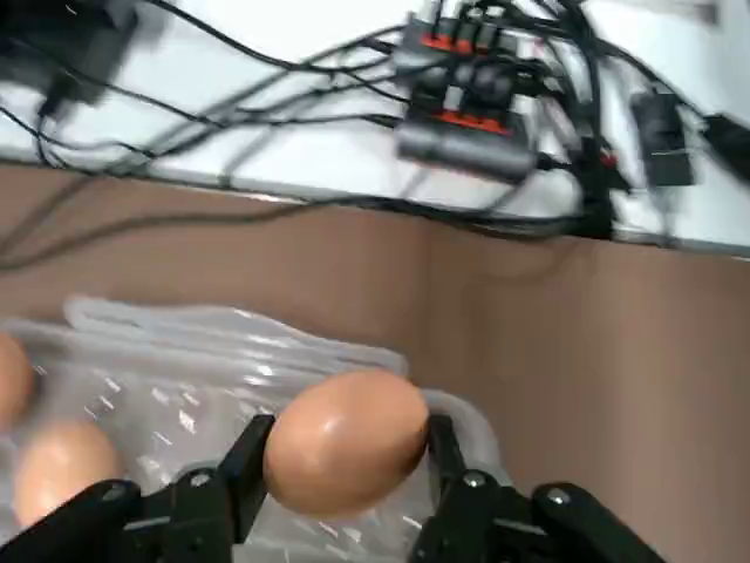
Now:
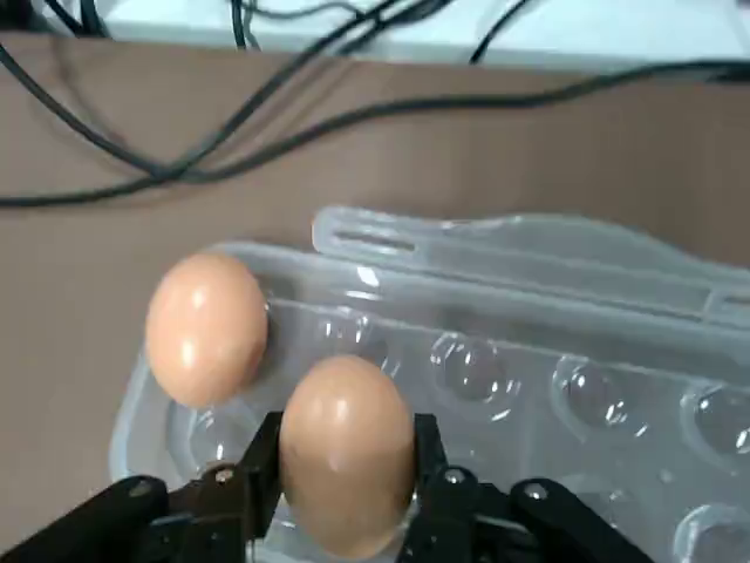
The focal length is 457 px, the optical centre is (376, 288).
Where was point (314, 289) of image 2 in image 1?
[73, 353]
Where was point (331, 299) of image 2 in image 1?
[85, 361]
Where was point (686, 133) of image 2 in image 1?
[346, 245]
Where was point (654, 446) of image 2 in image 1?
hidden
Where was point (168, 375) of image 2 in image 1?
out of view
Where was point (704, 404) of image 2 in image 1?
hidden
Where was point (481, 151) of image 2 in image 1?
[209, 254]
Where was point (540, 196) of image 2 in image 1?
[245, 287]
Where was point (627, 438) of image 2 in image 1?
hidden
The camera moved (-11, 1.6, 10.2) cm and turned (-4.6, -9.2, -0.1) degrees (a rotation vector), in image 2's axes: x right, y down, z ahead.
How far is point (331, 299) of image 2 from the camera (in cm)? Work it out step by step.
In image 1: (85, 361)
Lens distortion: small
Corrected for the turn = (85, 361) rotated by (4.6, 9.2, 0.1) degrees = (181, 319)
Shift in x = 181 - 331 = -150 px
Pixels from centre = 181 - 376 = -195 px
Depth = (focal length * move right - pixels from centre * move ahead) / shift = (457 * (-11) - (-195) * 10.2) / (-150) = (-5027 - (-1989)) / (-150) = -3038 / (-150) = 20.3 cm
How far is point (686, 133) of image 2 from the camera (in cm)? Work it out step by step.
In image 1: (346, 245)
Lens distortion: small
Corrected for the turn = (346, 245) rotated by (4.6, 9.2, 0.1) degrees = (420, 207)
Shift in x = 420 - 686 = -266 px
Pixels from centre = 420 - 376 = 44 px
Depth = (focal length * move right - pixels from centre * move ahead) / shift = (457 * (-11) - 44 * 10.2) / (-266) = (-5027 - 448.8) / (-266) = -5475.8 / (-266) = 20.6 cm
